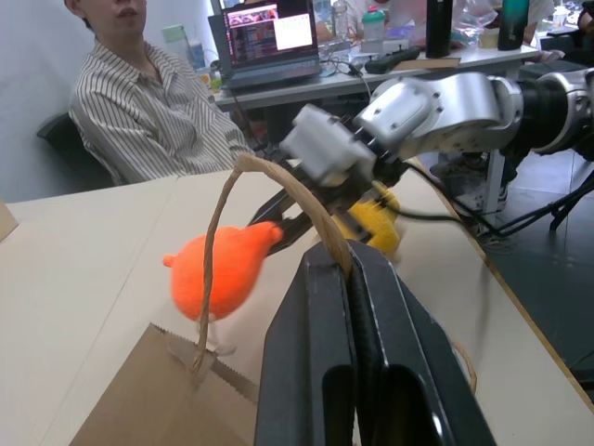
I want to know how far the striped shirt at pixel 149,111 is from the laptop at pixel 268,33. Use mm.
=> Approx. 573 millimeters
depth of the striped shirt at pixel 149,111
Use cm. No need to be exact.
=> Approx. 91 centimeters
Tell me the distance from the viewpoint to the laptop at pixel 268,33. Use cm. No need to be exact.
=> Approx. 125 centimeters
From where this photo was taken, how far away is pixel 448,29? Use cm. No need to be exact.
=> Approx. 106 centimeters
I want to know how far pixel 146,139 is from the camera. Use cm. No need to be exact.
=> Approx. 87 centimeters
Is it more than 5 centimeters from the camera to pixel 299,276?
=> Yes
